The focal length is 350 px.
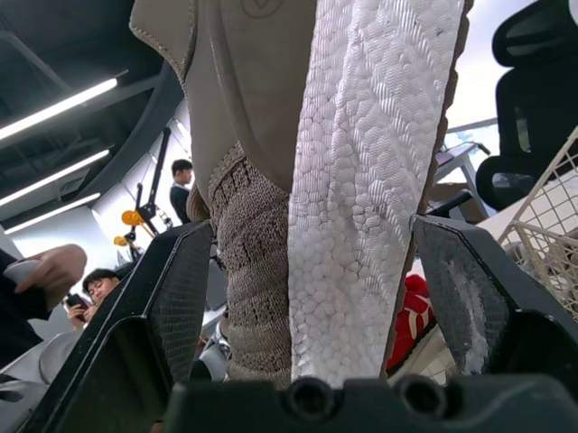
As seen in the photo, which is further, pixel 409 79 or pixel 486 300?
pixel 409 79

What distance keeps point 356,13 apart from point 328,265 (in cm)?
7.3

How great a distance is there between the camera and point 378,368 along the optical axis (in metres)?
0.110

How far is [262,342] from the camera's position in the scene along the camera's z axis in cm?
11.6

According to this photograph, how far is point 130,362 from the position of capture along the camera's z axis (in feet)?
0.205

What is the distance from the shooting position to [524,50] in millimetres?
928

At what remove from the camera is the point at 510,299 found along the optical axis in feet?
0.202

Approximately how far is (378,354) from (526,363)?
2.08 inches

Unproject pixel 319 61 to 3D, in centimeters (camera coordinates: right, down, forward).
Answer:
(0.9, -4.5, 10.3)

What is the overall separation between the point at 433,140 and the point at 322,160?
0.033 meters

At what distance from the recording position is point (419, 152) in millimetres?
103

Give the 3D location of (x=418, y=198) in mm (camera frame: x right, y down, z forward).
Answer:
(38, -5, 104)

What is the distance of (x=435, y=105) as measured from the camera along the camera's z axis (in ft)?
0.334

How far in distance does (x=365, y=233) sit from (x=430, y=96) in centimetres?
4.4

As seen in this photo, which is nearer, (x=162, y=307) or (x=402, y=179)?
(x=162, y=307)

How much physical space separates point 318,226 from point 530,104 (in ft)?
3.615

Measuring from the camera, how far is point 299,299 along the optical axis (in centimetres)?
10.6

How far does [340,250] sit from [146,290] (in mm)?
57

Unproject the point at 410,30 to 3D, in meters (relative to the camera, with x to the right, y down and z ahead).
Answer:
(0.034, -0.053, 0.099)

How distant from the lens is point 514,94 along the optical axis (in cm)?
96.9

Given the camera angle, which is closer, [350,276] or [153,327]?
[153,327]
